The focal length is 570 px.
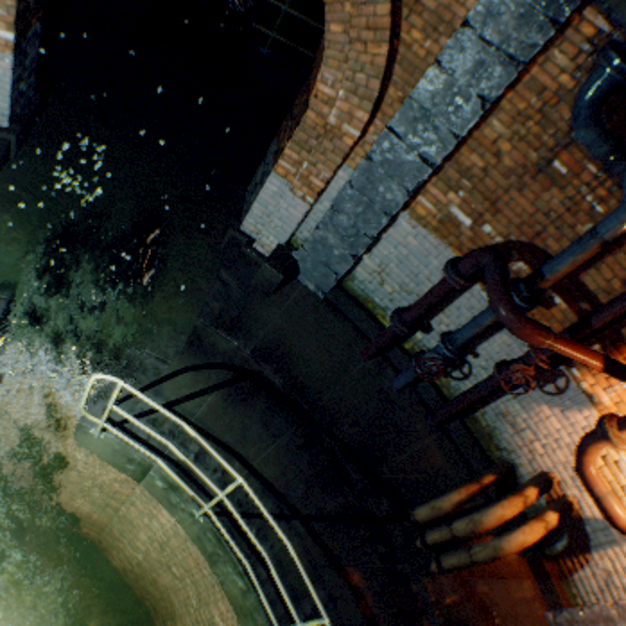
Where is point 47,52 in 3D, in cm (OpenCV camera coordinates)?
(-405, -390, 860)

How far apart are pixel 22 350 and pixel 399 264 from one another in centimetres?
469

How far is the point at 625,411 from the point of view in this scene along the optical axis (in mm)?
6320

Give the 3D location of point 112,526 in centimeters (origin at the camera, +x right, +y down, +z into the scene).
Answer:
(-332, 352, 879)

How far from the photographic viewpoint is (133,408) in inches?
247

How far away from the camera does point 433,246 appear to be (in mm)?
7074

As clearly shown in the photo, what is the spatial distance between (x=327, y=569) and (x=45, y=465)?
14.5 ft

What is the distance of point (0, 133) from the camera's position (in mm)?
7051

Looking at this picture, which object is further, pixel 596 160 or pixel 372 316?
pixel 372 316

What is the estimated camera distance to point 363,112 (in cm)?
638

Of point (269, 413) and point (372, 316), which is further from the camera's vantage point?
point (372, 316)

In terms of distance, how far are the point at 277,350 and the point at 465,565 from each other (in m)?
3.41

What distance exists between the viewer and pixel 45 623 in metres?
13.2

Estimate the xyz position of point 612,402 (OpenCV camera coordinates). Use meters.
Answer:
(3.05, 0.97, 6.39)

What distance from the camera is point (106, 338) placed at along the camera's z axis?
6.86 meters

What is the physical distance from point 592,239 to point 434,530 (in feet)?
11.7

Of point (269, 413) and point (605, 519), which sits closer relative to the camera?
point (605, 519)

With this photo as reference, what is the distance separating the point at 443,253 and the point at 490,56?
2.14 meters

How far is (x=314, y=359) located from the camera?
7.78m

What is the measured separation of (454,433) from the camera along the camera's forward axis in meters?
7.77

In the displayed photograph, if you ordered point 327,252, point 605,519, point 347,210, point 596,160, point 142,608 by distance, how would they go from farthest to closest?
point 142,608, point 327,252, point 347,210, point 605,519, point 596,160

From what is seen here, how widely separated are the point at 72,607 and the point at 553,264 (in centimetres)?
1378

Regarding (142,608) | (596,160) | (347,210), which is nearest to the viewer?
(596,160)
